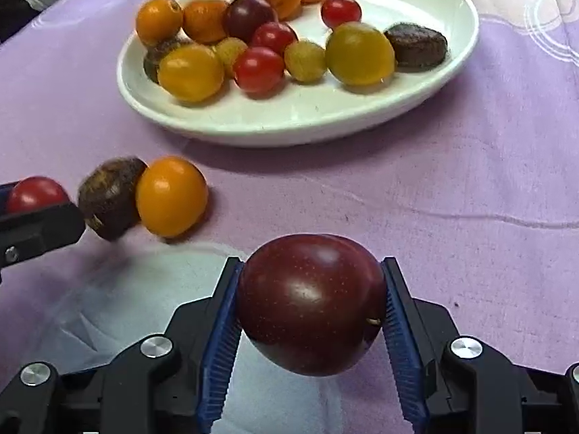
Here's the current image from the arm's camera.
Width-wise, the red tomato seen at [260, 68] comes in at 3 centimetres.
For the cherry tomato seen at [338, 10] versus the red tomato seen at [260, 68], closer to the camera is the red tomato.
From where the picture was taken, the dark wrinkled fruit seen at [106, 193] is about 20 centimetres away.
